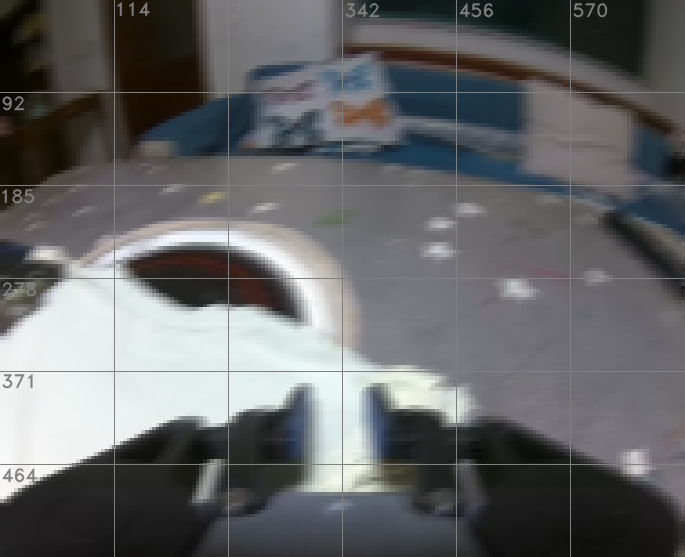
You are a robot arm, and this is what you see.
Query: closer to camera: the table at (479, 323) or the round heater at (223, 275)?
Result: The table
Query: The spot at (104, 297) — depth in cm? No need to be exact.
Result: 24 centimetres
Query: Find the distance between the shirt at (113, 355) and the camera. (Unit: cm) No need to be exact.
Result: 20 centimetres
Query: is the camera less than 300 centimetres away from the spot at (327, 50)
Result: Yes
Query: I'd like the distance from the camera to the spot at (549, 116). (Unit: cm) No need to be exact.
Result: 127 centimetres
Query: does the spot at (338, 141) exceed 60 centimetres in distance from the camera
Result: Yes
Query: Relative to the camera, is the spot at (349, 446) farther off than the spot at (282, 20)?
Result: No
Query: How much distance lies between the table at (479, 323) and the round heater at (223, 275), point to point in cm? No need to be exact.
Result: 20 centimetres
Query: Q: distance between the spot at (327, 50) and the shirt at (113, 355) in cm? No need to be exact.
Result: 192 centimetres
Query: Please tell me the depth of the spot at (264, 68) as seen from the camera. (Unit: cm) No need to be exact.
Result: 163 centimetres
